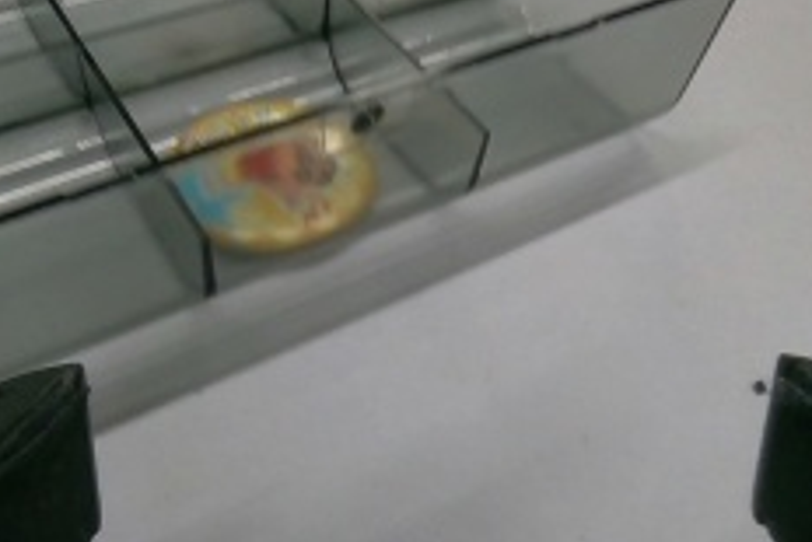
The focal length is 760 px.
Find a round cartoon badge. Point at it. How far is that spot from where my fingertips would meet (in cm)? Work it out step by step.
Where the fingertips would meet: pixel (411, 400), depth ~ 11.4 cm
Round cartoon badge: pixel (281, 187), depth ~ 12.4 cm
Forward = object depth - fingertip depth = 12.4 - 11.4 = 1.0 cm
Right of the fingertips ~ -2.0 cm
Down from the fingertips ~ -3.4 cm
Total distance = sqrt(forward**2 + right**2 + down**2) = sqrt(1.0**2 + (-2.0)**2 + (-3.4)**2) = 4.1 cm
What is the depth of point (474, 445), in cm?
13.8
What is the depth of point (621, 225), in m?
0.171
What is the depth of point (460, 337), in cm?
15.1
